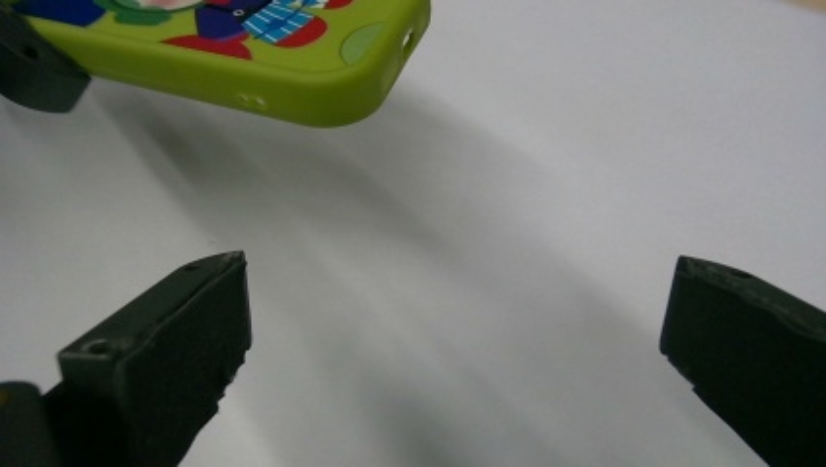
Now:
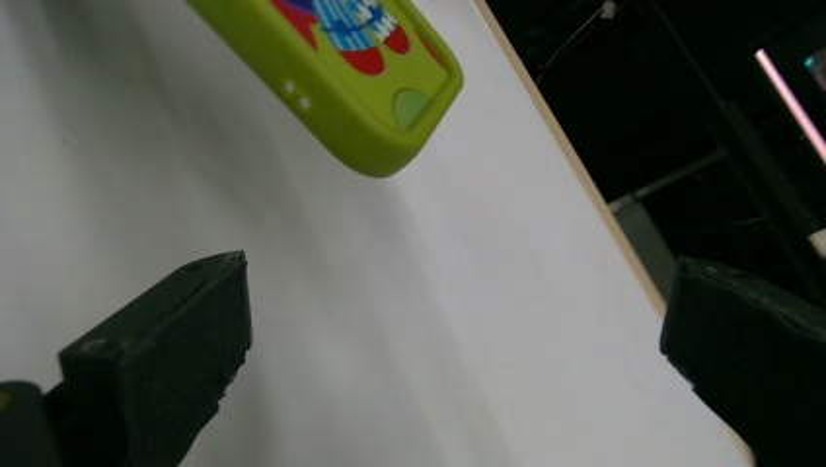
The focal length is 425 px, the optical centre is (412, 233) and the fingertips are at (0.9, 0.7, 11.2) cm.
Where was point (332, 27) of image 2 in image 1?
[265, 30]
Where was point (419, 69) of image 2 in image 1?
[370, 4]
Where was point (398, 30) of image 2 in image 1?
out of view
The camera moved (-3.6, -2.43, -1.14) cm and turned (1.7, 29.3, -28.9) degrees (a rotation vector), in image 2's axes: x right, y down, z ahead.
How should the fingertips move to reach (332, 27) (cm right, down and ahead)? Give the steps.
Match in image 1: (265, 30)
Lens distortion: small
Corrected for the turn = (265, 30) rotated by (-1.7, -29.3, 28.9) degrees = (132, -133)
Disparity in x = 132 - 332 = -200 px
Pixels from centre = 132 - 412 = -280 px
Depth = (focal length * move right - pixels from centre * move ahead) / disparity = (425 * (-3.6) - (-280) * (-1.14)) / (-200) = (-1530 - 319.2) / (-200) = -1849.2 / (-200) = 9.2 cm
Right of the camera = (x - centre x) * depth / focal length = (332 - 412) * 9.2 / 425 = -1.7 cm
Down from the camera = (y - centre y) * depth / focal length = (27 - 233) * 9.2 / 425 = -4.5 cm
Offset = (right, down, depth) - fingertips = (-1.7, -4.5, 9.2) - (0.9, 0.7, 11.2) = (-2.6, -5.2, -2.0) cm
Would closing now pinch that exact spot? no
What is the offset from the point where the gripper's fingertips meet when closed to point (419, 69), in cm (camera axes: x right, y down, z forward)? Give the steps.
Match in image 1: (370, 4)
Lens distortion: small
Corrected for the turn = (370, 4) rotated by (-1.7, -29.3, 28.9) degrees = (270, -55)
Disparity in x = 270 - 419 = -149 px
Pixels from centre = 270 - 412 = -142 px
Depth = (focal length * move right - pixels from centre * move ahead) / disparity = (425 * (-3.6) - (-142) * (-1.14)) / (-149) = (-1530 - 161.88) / (-149) = -1691.88 / (-149) = 11.4 cm
Right of the camera = (x - centre x) * depth / focal length = (419 - 412) * 11.4 / 425 = 0.2 cm
Down from the camera = (y - centre y) * depth / focal length = (69 - 233) * 11.4 / 425 = -4.4 cm
Offset = (right, down, depth) - fingertips = (0.2, -4.4, 11.4) - (0.9, 0.7, 11.2) = (-0.7, -5.1, 0.2) cm
Would closing now pinch that exact spot? no
